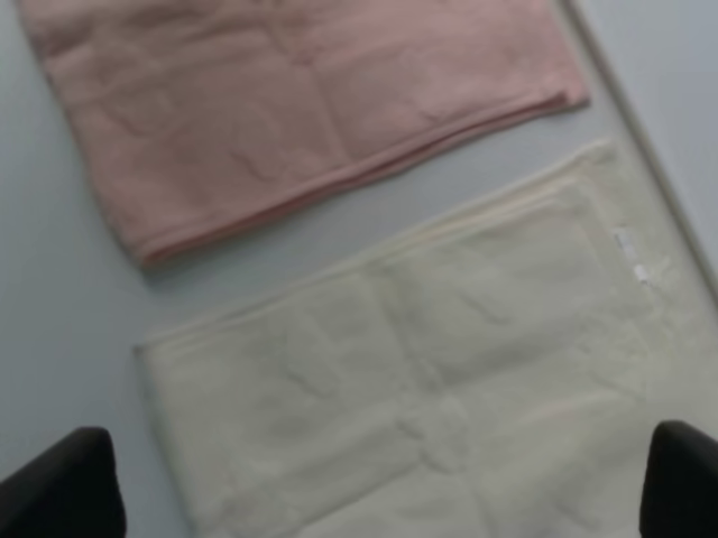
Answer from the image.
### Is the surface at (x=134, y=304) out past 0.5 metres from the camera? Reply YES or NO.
NO

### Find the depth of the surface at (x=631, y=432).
From where the picture was taken, the surface at (x=631, y=432) is about 0.319 metres away.

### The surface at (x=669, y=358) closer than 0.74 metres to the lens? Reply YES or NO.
YES

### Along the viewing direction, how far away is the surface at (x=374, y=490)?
The surface at (x=374, y=490) is at a depth of 0.305 metres.

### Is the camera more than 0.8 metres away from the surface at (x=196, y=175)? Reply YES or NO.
NO

